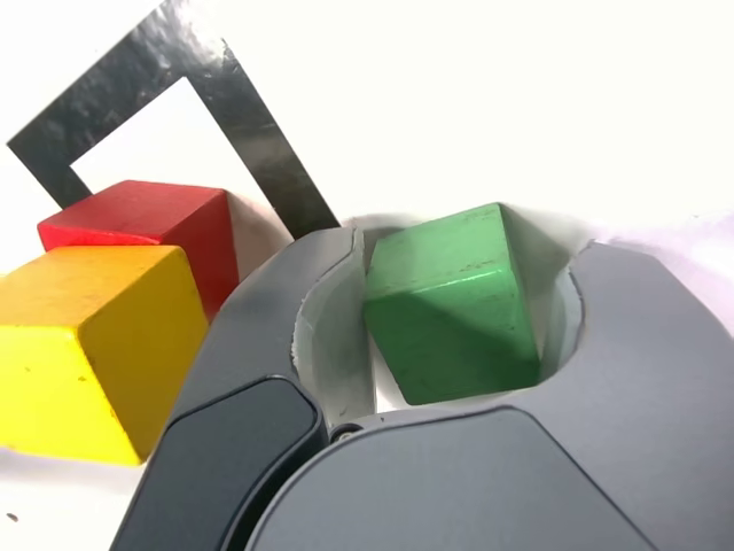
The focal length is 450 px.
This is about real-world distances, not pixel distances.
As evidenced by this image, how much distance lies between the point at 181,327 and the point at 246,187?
0.06 metres

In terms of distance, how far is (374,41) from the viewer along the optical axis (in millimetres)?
121

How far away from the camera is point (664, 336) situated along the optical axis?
71mm

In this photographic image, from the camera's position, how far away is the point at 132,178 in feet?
0.52

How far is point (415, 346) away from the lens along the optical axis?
0.384 feet

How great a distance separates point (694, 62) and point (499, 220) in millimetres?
59

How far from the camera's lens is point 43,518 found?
1.018ft

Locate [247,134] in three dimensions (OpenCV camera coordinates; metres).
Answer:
(-0.037, -0.045, 0.141)

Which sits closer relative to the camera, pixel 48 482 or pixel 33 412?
pixel 33 412

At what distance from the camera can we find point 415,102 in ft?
0.41

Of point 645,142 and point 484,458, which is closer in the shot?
point 484,458

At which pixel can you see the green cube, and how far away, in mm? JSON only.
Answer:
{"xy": [453, 304], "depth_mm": 109}

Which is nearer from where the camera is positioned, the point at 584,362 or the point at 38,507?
the point at 584,362

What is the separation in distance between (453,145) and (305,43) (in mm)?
51

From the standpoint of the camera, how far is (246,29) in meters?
0.13

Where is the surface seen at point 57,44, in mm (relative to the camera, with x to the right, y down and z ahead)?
(-96, -73, 139)

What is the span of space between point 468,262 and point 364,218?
4.7cm

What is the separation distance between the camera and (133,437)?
0.10 meters
